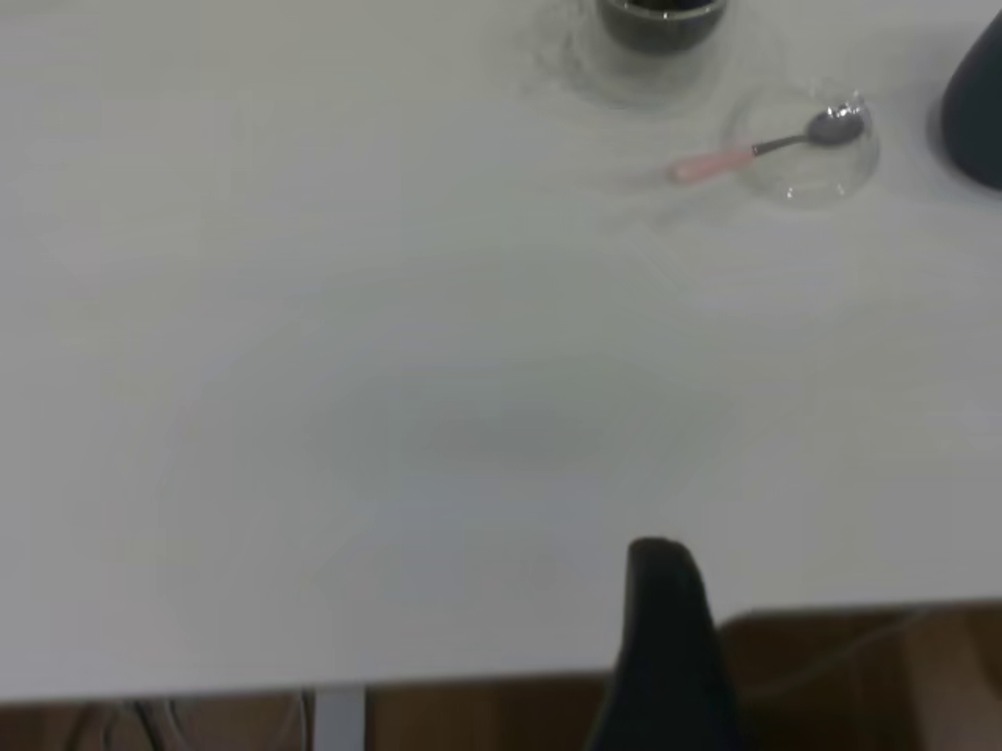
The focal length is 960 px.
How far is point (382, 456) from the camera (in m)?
0.50
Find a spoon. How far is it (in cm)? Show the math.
Pixel: (836, 125)
Edges: (670, 168), (863, 119)
Apparent span = sqrt((863 - 670)**2 + (168 - 119)**2) = 199 px
Actual span ~ 11.8 cm
Depth = focal length * actual span / apparent span = 960 * 11.8 / 199 = 56.9 cm
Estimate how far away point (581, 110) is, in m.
0.59
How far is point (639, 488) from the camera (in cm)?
48.8
